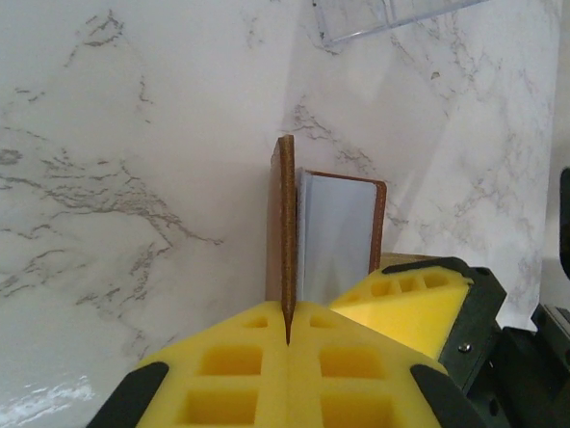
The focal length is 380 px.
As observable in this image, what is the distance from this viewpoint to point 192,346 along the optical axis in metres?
0.071

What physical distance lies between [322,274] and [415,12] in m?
0.184

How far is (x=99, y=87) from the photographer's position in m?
0.108

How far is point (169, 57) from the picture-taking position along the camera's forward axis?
12.2cm

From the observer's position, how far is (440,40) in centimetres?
26.4

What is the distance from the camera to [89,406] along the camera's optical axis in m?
0.114

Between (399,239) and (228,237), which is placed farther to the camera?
(399,239)

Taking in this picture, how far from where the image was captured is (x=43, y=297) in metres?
0.103

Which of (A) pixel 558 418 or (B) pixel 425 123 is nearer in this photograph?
(A) pixel 558 418

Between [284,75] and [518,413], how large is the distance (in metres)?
0.165

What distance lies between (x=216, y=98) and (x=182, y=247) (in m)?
0.055

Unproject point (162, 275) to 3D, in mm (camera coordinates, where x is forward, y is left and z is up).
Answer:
(128, 42, -21)

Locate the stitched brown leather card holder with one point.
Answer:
(282,223)

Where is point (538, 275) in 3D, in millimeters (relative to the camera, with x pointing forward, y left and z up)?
(562, -380, -92)

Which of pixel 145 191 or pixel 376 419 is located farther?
pixel 145 191

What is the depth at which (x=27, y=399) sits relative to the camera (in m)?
0.102

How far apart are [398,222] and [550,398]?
0.405 ft

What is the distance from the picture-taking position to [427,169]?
264 millimetres
